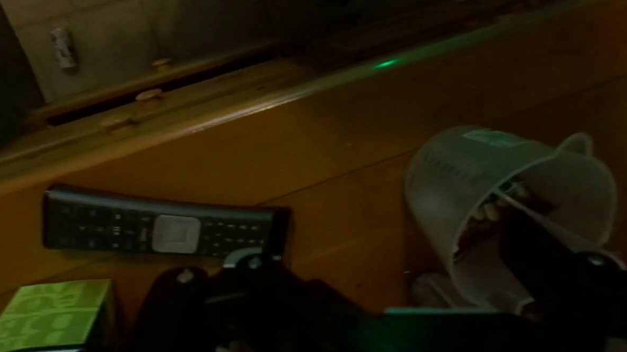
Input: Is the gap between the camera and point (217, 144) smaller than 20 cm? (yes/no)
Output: no
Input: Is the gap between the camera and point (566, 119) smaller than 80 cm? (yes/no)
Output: yes
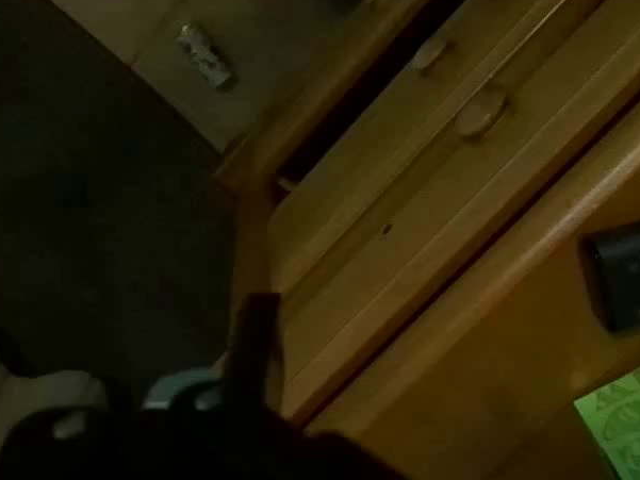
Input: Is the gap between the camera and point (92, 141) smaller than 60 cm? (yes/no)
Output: no
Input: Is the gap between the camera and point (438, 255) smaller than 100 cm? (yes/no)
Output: yes
